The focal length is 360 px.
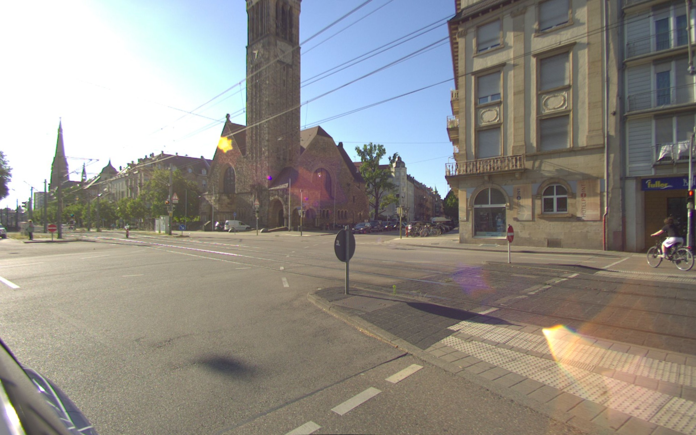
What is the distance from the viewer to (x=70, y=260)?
14452 millimetres

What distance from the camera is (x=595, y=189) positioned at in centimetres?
1995

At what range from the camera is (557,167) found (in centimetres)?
2126

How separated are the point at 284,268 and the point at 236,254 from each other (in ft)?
20.3

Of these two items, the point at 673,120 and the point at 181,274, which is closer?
the point at 181,274

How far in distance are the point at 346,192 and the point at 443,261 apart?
6308cm

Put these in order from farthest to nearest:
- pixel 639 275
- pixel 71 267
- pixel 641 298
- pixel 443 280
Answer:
pixel 71 267
pixel 639 275
pixel 443 280
pixel 641 298

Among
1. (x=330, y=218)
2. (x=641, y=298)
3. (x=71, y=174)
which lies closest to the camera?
(x=641, y=298)

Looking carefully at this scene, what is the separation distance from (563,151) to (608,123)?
96.1 inches

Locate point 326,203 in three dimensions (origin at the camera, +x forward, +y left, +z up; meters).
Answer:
(73.05, 3.28, 2.47)

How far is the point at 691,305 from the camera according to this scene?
657cm

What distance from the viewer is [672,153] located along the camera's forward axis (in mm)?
17692

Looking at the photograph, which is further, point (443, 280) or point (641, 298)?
point (443, 280)

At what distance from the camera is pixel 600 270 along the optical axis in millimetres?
11659

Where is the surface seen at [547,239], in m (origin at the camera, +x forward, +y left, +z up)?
(21.57, -12.23, -1.35)

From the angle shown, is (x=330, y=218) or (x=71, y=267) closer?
(x=71, y=267)

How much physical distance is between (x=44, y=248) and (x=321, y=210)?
52194mm

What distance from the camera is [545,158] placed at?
71.1ft

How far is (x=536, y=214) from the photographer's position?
22019 mm

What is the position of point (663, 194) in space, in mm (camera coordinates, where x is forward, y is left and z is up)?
(21097, -18711, 1223)

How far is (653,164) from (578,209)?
390 centimetres

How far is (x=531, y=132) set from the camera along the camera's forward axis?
22.3 metres

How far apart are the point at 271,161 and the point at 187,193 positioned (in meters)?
25.0
